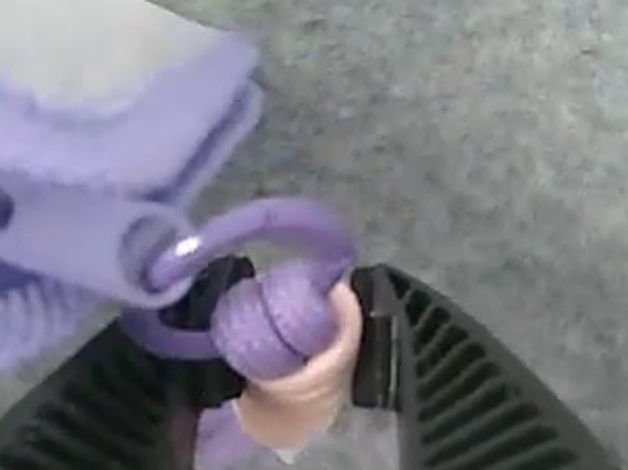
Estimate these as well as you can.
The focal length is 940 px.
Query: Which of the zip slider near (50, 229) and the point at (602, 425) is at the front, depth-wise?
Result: The zip slider near (50, 229)
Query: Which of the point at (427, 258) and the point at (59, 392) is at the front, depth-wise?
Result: The point at (59, 392)
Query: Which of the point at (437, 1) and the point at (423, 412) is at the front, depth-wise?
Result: The point at (423, 412)
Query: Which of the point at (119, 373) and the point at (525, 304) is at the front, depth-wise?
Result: The point at (119, 373)
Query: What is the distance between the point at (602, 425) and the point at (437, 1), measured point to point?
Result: 126 mm
